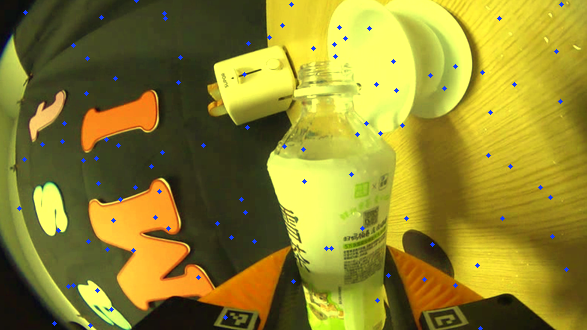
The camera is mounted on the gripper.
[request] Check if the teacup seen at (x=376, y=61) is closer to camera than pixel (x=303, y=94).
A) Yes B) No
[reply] B
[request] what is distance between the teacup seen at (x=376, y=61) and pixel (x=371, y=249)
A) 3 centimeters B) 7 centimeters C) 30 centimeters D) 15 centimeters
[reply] D
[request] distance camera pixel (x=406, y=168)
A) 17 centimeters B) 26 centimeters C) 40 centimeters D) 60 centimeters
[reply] B
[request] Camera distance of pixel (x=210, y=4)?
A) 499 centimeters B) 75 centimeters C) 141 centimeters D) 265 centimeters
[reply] B
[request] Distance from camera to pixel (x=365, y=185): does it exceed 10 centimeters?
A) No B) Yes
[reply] A
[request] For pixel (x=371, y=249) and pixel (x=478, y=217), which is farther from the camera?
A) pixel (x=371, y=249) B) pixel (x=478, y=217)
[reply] B
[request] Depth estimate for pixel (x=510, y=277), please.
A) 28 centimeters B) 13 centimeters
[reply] B
